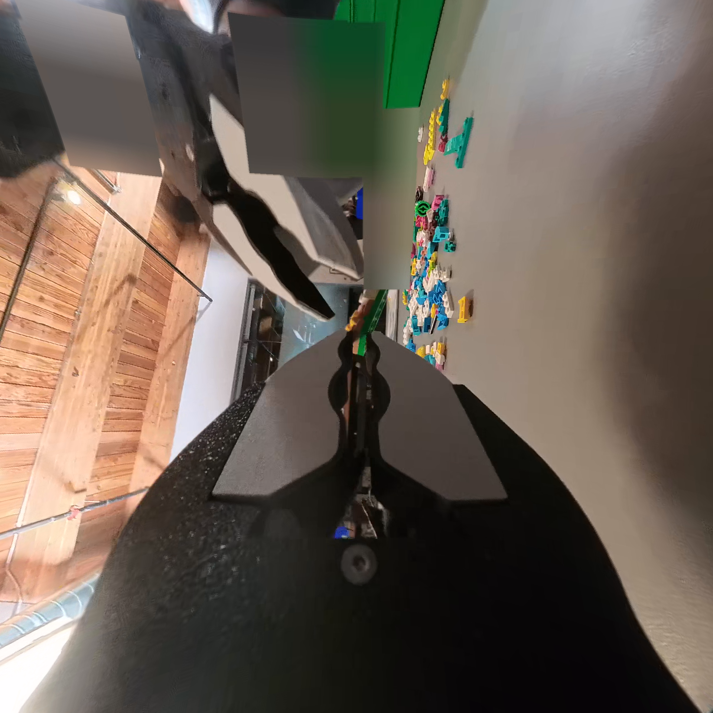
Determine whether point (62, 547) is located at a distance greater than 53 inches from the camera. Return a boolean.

true

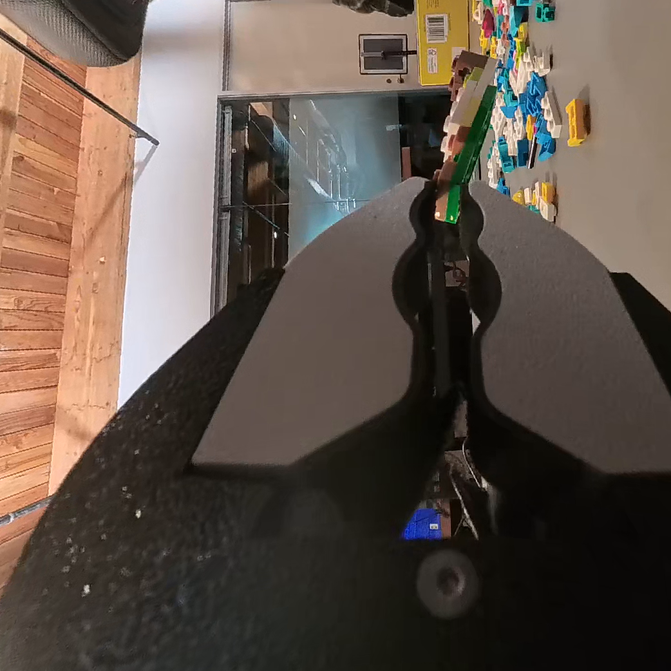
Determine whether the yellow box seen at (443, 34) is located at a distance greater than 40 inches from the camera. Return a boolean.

false

